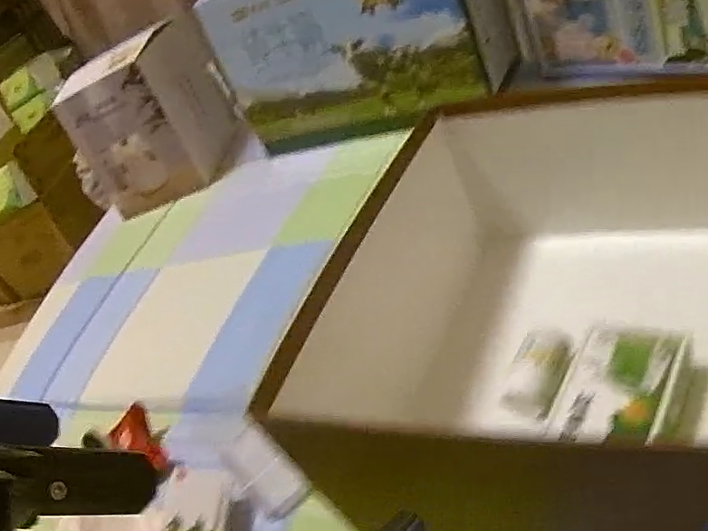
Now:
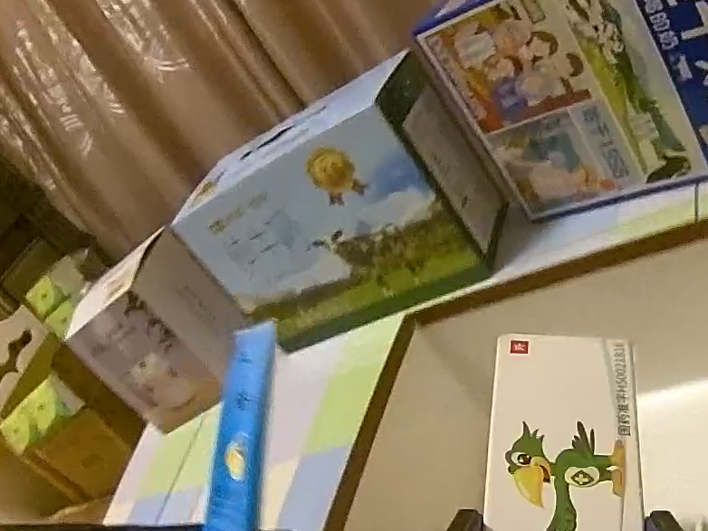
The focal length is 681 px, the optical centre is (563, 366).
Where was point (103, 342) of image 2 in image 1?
[91, 113]
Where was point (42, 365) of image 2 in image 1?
[1, 154]
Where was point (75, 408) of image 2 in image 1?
[27, 200]
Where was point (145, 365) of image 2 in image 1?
[126, 143]
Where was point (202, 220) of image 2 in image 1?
[226, 6]
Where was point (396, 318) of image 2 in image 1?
[397, 133]
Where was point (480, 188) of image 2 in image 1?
[501, 35]
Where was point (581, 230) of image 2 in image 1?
hidden
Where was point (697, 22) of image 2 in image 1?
out of view
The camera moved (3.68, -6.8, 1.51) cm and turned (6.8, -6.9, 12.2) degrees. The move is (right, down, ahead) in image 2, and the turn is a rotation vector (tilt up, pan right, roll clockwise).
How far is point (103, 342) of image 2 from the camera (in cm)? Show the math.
Match in image 1: (91, 113)
Lens distortion: too large to triangulate
Estimated depth ~ 63.4 cm
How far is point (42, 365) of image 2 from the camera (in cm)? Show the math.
Match in image 1: (1, 154)
Lens distortion: too large to triangulate
Estimated depth ~ 126.4 cm
